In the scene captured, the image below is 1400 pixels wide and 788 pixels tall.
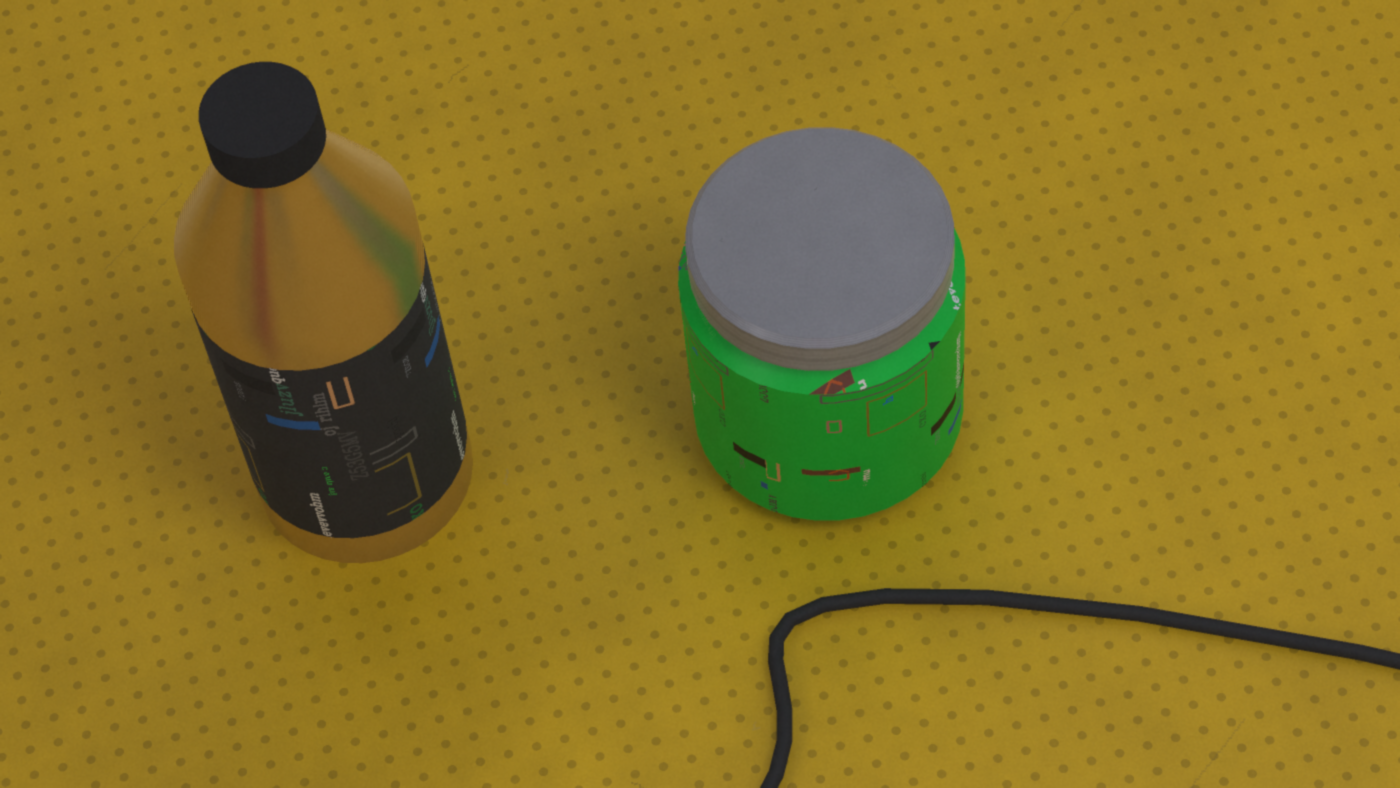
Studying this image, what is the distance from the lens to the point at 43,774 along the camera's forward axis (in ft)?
2.907

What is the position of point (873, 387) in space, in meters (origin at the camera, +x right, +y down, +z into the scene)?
(0.047, -0.002, 0.850)

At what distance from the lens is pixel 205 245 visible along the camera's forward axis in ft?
2.659

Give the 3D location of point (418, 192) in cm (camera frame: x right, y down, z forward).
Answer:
(-8.8, -6.3, 98.5)

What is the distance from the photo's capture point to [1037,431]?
925mm

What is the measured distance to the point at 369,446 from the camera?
0.864 meters

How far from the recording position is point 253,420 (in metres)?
0.859

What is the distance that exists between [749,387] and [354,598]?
5.48 inches

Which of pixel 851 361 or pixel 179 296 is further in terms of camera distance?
pixel 179 296

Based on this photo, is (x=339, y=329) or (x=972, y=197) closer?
(x=339, y=329)

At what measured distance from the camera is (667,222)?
97.3cm

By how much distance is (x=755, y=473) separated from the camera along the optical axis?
896 mm

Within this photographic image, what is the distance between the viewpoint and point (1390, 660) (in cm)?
87.4

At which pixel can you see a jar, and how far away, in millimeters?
(824, 323), 837 millimeters

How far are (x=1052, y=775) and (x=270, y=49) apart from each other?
35.4 centimetres

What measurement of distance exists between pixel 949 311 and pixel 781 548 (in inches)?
3.76

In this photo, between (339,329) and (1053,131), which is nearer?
(339,329)

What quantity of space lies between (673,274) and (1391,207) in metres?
0.220
